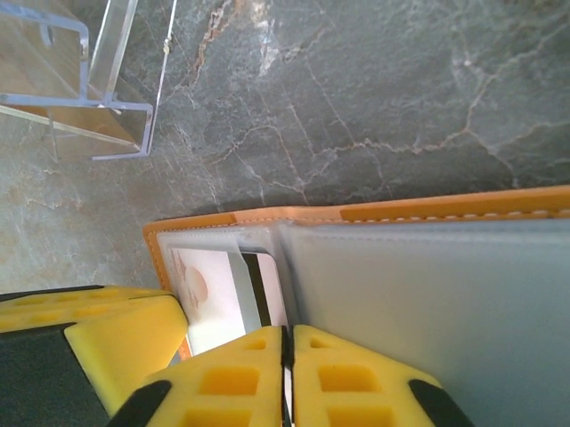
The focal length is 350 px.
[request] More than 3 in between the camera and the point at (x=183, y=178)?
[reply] yes
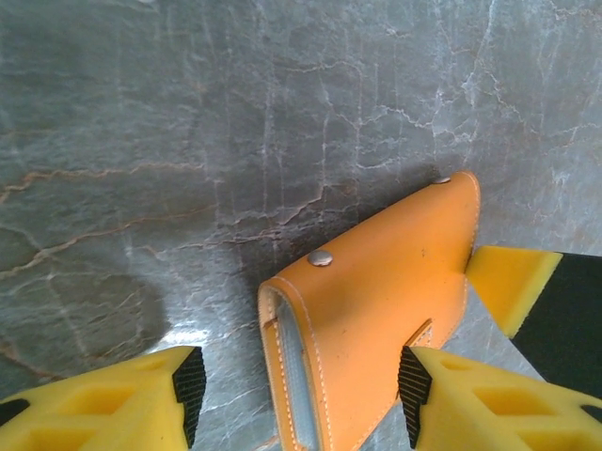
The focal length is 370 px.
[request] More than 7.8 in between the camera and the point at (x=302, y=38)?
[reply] no
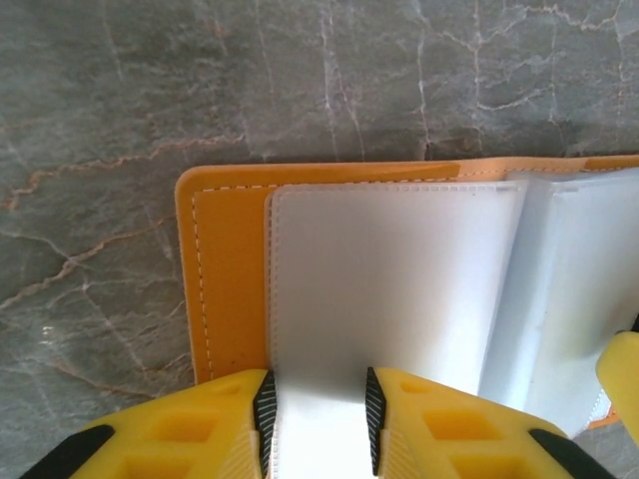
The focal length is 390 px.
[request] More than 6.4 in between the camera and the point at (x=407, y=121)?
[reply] no
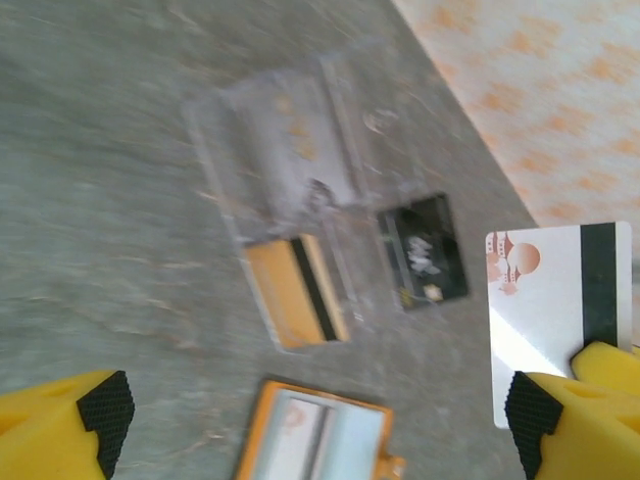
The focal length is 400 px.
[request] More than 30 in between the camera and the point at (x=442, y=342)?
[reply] no
